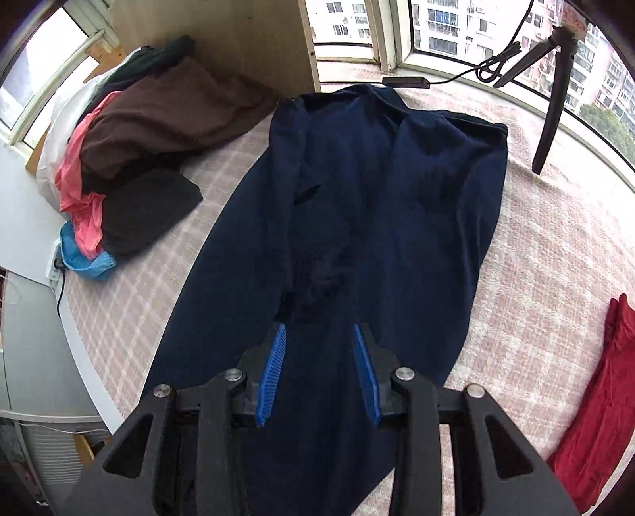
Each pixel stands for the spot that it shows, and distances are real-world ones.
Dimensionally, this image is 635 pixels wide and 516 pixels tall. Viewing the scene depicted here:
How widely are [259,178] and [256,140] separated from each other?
8.7cm

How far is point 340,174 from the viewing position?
0.22 meters

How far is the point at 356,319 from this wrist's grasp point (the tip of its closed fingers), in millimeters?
52

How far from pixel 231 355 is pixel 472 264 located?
20.5cm

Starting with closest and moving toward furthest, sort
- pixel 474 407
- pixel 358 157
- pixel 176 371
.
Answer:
pixel 474 407 → pixel 176 371 → pixel 358 157

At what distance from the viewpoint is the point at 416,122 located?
222 millimetres

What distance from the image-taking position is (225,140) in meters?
0.29

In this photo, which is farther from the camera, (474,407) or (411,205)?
(411,205)

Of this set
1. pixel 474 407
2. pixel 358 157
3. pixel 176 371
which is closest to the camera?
pixel 474 407

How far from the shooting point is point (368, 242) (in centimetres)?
19.3

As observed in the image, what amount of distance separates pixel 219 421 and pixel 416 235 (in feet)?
0.61

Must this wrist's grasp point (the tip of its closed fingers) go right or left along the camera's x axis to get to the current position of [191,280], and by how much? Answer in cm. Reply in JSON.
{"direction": "left", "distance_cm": 11.2}

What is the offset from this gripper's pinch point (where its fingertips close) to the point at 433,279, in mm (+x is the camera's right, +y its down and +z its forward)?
(88, -27, 45)

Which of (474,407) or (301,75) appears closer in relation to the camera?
(474,407)

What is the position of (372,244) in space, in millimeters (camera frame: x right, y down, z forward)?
(43, -18, 192)

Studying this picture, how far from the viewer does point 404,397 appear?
0.218 ft

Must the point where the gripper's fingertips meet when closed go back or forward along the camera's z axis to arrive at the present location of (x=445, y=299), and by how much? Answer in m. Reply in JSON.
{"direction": "forward", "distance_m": 0.038}

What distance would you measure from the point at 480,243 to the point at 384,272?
0.09 meters

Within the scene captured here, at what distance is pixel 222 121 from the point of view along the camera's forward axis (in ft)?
0.91

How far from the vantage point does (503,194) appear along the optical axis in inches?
7.37

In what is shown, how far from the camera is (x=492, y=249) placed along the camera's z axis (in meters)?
0.18

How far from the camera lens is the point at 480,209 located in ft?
0.60

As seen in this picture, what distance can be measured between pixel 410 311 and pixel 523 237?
14.4cm

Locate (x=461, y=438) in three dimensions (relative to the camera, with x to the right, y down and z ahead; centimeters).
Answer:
(4.4, 5.3, 5.2)

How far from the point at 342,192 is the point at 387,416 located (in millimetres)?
190

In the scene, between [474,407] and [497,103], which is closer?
[474,407]

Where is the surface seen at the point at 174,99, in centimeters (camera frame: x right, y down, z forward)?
(-19.1, -22.2, 22.7)
